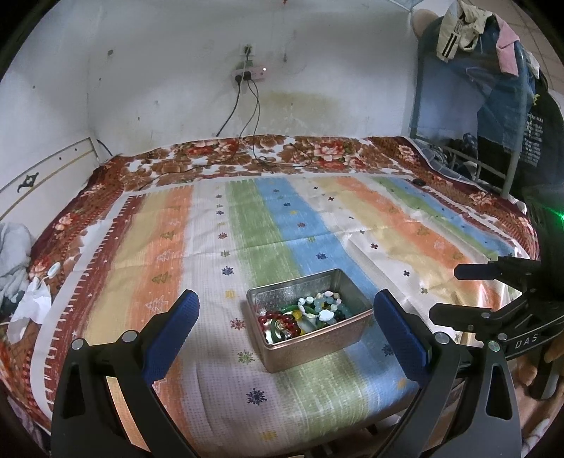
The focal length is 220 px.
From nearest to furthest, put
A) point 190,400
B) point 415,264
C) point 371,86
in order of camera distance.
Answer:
point 190,400 → point 415,264 → point 371,86

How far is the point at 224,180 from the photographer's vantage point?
2.508 feet

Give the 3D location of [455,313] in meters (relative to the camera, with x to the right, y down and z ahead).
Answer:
(0.122, 0.058, 0.112)

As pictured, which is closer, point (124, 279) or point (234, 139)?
point (124, 279)

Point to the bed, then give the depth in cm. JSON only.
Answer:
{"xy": [317, 225], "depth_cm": 53.5}

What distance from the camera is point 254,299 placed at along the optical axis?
11.07 inches

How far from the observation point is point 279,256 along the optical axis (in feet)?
1.433

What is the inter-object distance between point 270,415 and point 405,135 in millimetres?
1762

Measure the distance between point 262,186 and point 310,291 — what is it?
19.72 inches

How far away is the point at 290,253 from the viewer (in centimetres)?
44.5

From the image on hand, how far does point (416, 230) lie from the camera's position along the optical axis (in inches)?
21.27

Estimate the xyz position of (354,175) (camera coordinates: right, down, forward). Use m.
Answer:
(0.305, -0.255, 0.912)

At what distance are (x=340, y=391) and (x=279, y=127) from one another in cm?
123.2

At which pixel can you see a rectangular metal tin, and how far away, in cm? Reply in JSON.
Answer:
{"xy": [310, 348], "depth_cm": 22.9}

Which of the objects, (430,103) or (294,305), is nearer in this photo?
(294,305)

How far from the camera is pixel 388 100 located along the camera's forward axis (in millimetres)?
1165

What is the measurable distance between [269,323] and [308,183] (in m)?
0.595

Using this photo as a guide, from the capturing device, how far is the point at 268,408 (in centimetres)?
18.8

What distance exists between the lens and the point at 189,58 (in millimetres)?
784
